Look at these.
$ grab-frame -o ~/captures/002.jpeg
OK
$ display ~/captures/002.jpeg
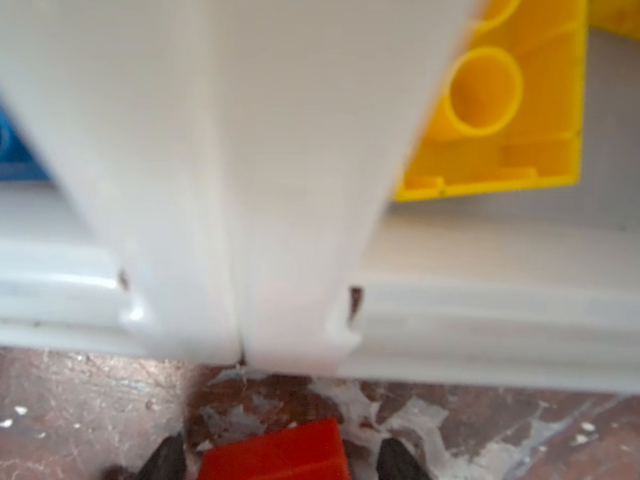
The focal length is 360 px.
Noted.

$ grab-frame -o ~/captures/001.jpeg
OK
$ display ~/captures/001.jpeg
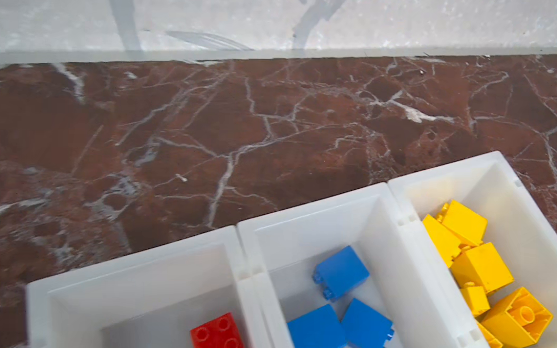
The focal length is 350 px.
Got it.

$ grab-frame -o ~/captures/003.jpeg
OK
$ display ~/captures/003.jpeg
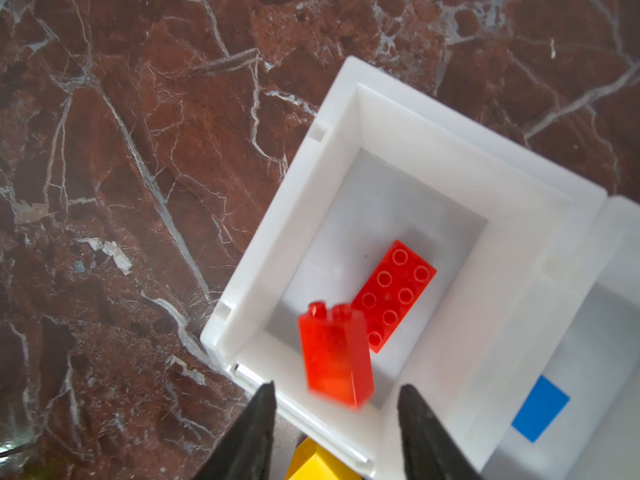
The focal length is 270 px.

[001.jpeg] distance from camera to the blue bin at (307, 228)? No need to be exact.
269 millimeters.
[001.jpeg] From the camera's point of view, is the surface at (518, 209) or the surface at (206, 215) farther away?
The surface at (206, 215).
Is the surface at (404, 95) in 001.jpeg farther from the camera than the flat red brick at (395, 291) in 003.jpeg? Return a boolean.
True
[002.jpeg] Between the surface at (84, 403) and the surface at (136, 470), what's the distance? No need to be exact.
24 millimeters.
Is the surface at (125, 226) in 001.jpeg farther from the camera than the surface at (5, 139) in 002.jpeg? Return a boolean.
True
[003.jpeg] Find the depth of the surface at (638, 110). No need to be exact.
163 millimeters.
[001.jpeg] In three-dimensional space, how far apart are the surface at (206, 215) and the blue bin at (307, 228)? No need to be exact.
114 millimeters.
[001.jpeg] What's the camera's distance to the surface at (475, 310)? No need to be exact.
265 millimeters.
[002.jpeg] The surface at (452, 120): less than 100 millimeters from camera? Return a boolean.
True
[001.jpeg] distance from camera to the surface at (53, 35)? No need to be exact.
464 millimeters.
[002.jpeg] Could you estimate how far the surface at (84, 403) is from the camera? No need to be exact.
93 millimeters.
